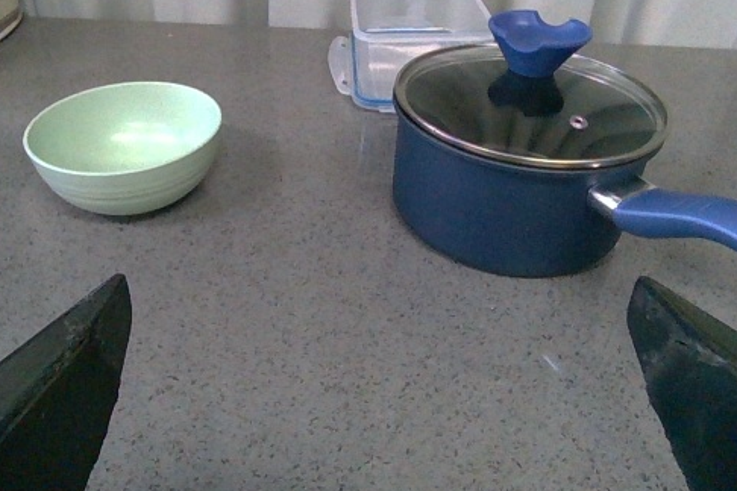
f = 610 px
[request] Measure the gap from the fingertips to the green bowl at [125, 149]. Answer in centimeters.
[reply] 41.7
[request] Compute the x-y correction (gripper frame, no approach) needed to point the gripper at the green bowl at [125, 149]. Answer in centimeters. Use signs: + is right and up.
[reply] -16.5, -16.7
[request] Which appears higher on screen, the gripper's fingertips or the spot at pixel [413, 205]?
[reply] the spot at pixel [413, 205]
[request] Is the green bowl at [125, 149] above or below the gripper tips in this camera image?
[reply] above
